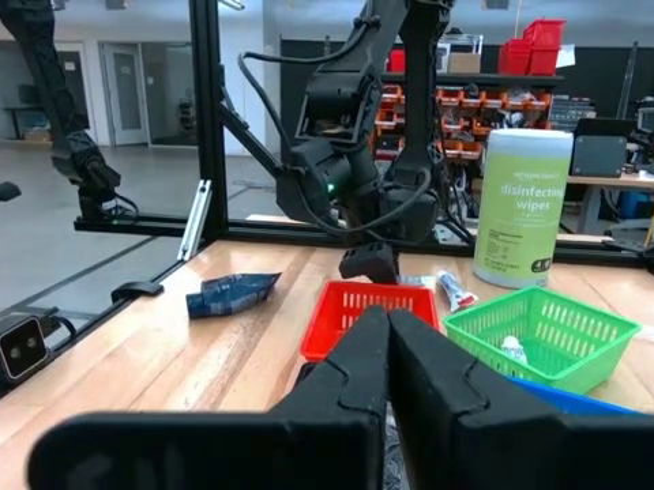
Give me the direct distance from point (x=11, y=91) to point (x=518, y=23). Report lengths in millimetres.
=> About 5354 millimetres, straight-line.
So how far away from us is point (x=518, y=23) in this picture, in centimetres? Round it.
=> The camera is 432 centimetres from point (x=518, y=23).
